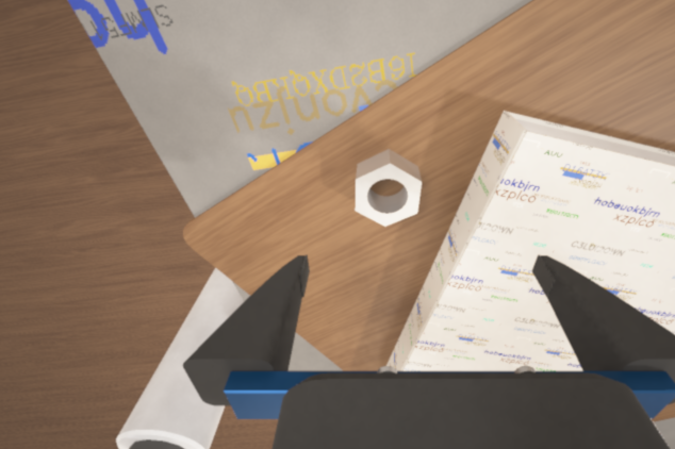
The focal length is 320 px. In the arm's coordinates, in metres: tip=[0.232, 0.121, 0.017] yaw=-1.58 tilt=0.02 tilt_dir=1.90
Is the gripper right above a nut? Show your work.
Nut: at (393, 203)
Where the gripper would land: (412, 210)
Gap right in the picture ≈ -0.010 m
Gap up in the picture ≈ -0.002 m
Picture right, in the arm's axes = (cos(yaw), sin(yaw)) = (cos(-1.58), sin(-1.58)) = (-0.009, -1.000)
Picture up, in the arm's axes = (-sin(yaw), cos(yaw)) = (1.000, -0.009)
Move = gap right * picture right + gap up * picture up = -0.010 * (-0.009, -1.000) + (-0.002) * (1.000, -0.009) = (-0.002, 0.010) m
New position = tip + move = (0.232, 0.121) + (-0.002, 0.010) = (0.230, 0.131) m
Distance to move = sqrt((-0.002)^2 + 0.010^2) = 0.010 m
Lined up (within 0.02 m)? 0.010 < 0.02, so yes
